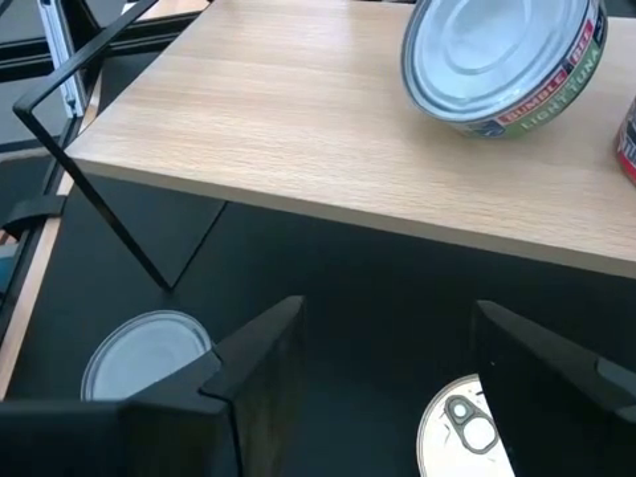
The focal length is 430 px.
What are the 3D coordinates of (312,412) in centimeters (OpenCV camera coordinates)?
(-0.3, 11.6, 28.6)

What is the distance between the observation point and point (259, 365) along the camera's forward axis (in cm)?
6.9

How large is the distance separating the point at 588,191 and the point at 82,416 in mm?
204

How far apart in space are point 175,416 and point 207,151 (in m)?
0.204

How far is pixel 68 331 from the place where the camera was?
0.354 meters

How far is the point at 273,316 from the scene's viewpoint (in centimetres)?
9.2

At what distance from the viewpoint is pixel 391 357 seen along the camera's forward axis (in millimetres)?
300

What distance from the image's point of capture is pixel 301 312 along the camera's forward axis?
0.320ft

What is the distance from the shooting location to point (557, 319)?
296mm

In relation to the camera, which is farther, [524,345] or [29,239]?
[29,239]

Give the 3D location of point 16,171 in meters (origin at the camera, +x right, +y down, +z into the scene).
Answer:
(-0.326, -0.073, 0.489)

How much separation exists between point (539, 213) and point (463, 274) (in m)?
0.160

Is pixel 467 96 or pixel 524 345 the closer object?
pixel 524 345

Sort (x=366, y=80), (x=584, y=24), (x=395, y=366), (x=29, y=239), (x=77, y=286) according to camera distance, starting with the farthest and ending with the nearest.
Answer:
(x=29, y=239), (x=77, y=286), (x=395, y=366), (x=366, y=80), (x=584, y=24)

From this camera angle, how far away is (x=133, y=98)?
273 mm

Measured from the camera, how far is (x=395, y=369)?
0.966ft

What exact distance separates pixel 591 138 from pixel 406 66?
0.320 ft

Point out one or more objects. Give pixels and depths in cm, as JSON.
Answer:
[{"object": "green-labelled tin", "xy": [502, 60], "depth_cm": 17.7}]
